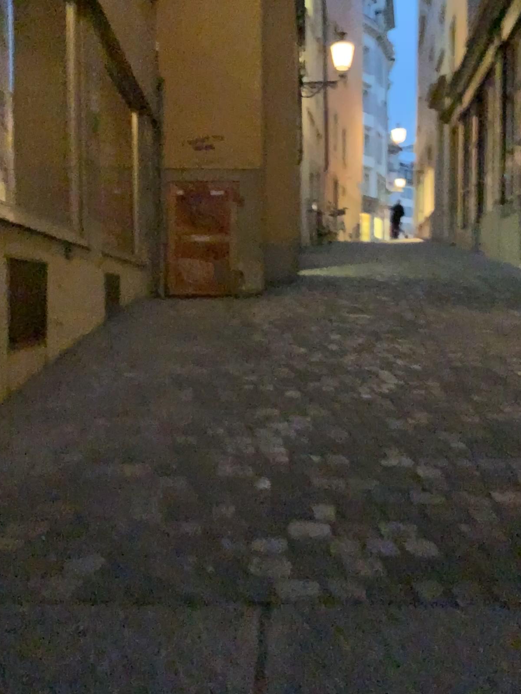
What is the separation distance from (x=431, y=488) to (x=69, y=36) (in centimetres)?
392

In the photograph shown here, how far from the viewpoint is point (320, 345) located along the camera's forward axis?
4.56 metres

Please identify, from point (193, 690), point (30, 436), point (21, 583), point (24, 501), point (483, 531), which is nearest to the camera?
point (193, 690)

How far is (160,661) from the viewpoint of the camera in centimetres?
130

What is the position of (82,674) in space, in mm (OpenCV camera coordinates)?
(-310, 572, 1261)

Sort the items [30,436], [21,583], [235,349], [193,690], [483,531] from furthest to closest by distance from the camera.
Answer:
[235,349] → [30,436] → [483,531] → [21,583] → [193,690]

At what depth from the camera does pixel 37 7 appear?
13.5 feet

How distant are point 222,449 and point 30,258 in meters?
1.38

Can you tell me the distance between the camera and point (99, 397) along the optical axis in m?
3.22

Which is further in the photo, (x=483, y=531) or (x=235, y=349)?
(x=235, y=349)

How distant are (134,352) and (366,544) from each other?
2706mm

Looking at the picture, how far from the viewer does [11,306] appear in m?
2.97

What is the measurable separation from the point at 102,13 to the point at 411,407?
3332mm

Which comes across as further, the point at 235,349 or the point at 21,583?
the point at 235,349

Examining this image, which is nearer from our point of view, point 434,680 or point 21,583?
point 434,680

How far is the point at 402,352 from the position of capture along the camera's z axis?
4324mm

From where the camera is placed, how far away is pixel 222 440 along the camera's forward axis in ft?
8.63

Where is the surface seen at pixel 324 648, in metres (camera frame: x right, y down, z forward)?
(0.12, 0.56, 1.33)

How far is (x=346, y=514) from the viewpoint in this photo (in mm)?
1958

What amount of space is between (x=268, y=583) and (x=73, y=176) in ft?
12.4

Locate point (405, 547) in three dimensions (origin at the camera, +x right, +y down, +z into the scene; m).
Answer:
(0.36, 0.50, 1.75)

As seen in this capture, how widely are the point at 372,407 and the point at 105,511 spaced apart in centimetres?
142

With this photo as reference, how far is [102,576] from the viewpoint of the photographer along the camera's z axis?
1.63m
